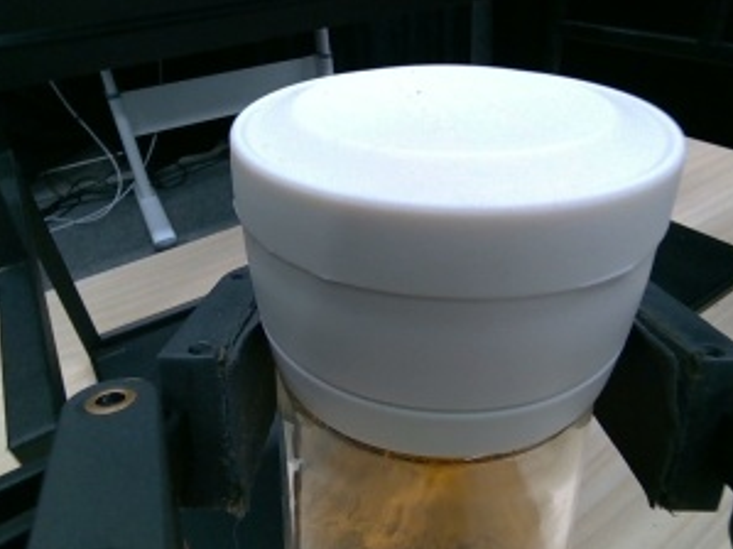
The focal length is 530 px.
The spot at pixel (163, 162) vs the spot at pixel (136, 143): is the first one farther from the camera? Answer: Yep
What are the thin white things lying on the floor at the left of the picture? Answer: They are white cables.
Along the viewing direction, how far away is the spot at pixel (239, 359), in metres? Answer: 0.072 m
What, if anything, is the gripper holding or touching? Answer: The gripper is holding a clear jar with a white lid.
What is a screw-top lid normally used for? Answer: Closing a container
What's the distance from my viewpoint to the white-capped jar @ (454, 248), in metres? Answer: 0.048 m
